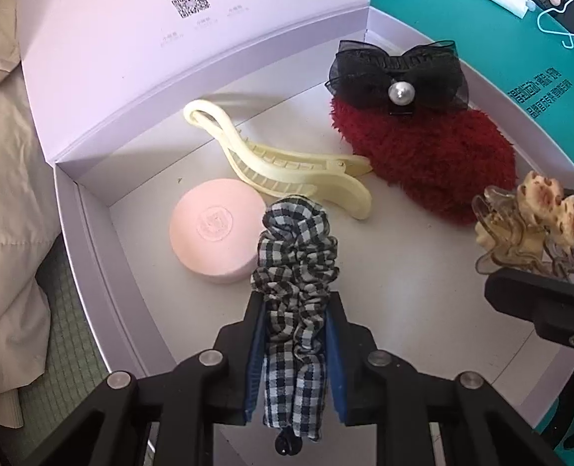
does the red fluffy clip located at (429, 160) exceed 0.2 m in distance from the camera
No

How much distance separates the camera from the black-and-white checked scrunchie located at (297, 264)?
0.113 m

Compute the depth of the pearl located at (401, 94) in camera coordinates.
0.113 m

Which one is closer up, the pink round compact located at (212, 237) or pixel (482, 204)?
Pixel (482, 204)

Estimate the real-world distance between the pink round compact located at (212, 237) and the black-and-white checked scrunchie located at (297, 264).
0.046 m

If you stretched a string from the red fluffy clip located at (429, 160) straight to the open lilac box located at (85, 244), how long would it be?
0.162 m

